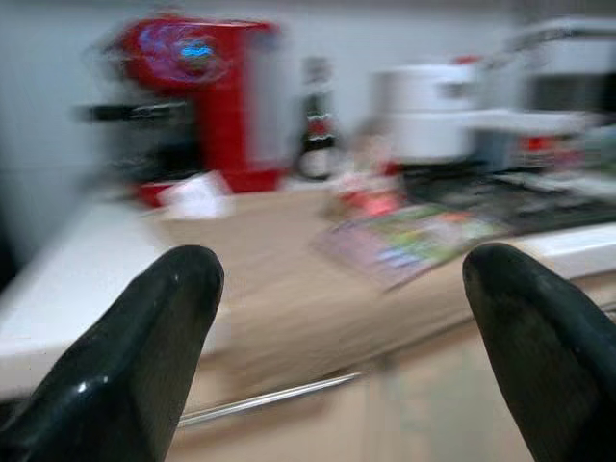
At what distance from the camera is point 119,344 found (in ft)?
0.198

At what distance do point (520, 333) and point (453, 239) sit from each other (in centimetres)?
39.2

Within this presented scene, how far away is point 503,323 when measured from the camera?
8.1 centimetres

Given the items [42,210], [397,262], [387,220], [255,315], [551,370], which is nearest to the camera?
[551,370]

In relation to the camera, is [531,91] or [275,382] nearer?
[275,382]

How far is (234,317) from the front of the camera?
32.7 centimetres

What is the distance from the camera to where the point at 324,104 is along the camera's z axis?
31.70 inches

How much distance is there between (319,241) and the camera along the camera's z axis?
47.3 cm

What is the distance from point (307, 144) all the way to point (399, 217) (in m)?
0.341

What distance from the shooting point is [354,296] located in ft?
1.232

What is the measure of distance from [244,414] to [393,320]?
161mm

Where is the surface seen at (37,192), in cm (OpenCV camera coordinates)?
(-57.2, -8.2, 81.3)

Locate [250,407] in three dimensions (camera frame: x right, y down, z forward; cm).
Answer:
(-5.4, 15.6, 34.7)

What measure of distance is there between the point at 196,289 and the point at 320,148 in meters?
0.737

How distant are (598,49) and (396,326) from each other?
920 millimetres

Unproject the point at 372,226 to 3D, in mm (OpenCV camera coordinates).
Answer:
(76, -6, 489)

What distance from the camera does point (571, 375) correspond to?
62 mm

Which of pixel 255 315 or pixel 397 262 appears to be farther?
pixel 397 262

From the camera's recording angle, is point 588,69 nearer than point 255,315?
No

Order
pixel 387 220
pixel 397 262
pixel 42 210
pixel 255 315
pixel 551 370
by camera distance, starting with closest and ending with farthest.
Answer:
1. pixel 551 370
2. pixel 255 315
3. pixel 397 262
4. pixel 387 220
5. pixel 42 210

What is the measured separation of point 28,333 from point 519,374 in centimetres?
34.5

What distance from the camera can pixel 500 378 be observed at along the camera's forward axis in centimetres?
8.6

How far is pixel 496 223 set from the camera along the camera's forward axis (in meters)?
0.484
